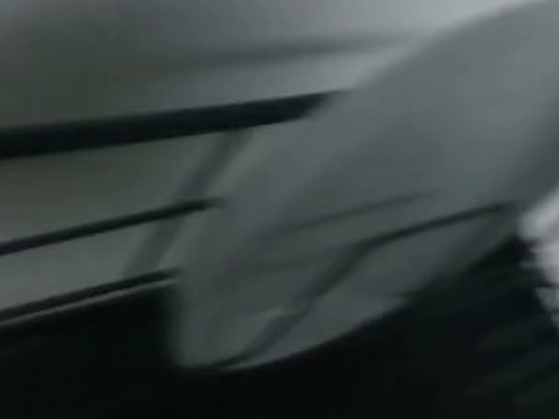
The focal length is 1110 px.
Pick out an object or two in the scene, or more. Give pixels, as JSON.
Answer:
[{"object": "grey plate", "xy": [412, 192]}]

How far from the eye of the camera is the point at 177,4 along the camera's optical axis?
0.361 meters

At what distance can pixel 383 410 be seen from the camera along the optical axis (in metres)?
0.467

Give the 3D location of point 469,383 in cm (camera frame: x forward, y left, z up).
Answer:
(50.4, -8.6, -7.9)

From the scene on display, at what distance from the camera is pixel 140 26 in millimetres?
361

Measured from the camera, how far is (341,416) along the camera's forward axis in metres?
0.455

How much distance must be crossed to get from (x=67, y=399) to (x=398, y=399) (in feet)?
0.493

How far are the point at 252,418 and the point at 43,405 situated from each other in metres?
0.085

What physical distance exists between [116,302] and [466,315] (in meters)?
0.181

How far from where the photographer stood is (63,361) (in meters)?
0.406

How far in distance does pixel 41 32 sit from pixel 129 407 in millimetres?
144

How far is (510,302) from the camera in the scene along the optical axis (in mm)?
552

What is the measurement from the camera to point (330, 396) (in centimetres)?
45.8

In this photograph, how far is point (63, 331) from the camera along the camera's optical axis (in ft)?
1.354

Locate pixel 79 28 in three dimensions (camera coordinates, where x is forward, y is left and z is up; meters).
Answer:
(0.348, 0.061, 0.055)
